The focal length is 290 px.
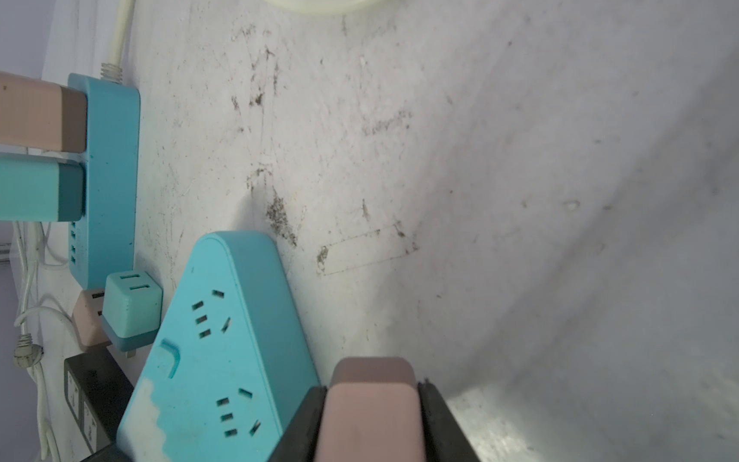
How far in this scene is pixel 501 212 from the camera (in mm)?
96

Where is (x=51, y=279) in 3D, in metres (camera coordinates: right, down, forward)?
(-0.470, 0.068, 0.428)

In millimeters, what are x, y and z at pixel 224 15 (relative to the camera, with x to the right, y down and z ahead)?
(-84, -116, 168)

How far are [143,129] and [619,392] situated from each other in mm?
315

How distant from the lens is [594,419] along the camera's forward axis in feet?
0.282

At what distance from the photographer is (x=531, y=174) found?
0.300 ft

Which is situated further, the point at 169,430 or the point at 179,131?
the point at 179,131

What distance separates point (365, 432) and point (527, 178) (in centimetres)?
8.3

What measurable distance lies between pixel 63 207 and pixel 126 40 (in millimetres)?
135

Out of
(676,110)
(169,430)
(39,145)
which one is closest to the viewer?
(676,110)

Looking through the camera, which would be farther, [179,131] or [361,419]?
[179,131]

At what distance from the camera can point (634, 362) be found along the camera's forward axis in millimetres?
81

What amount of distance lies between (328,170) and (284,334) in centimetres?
7.4

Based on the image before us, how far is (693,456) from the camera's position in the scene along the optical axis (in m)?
0.075

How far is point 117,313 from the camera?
21.8 centimetres

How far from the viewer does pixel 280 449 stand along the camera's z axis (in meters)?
0.067

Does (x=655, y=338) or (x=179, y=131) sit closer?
(x=655, y=338)

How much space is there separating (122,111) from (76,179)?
0.188ft

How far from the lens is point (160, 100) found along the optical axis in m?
0.214

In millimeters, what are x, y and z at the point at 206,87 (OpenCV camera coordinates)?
(-102, -84, 183)

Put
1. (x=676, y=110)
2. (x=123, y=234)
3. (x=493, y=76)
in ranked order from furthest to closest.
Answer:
1. (x=123, y=234)
2. (x=493, y=76)
3. (x=676, y=110)

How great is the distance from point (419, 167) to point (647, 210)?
67 millimetres

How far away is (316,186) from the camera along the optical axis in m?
0.139
